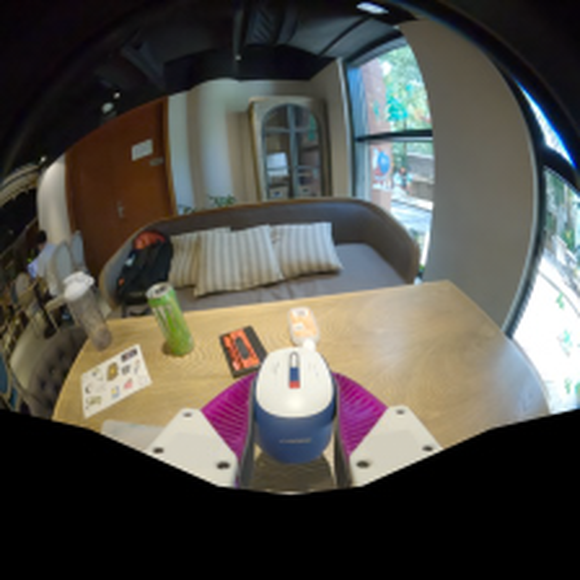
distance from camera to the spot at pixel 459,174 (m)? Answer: about 0.784 m
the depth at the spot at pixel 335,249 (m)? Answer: about 1.310 m
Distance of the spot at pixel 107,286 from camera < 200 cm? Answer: yep
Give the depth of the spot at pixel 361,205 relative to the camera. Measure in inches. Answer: about 54.6 in
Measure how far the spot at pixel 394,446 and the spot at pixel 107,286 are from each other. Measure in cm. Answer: about 147.5 cm
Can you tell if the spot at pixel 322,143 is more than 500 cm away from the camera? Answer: nope
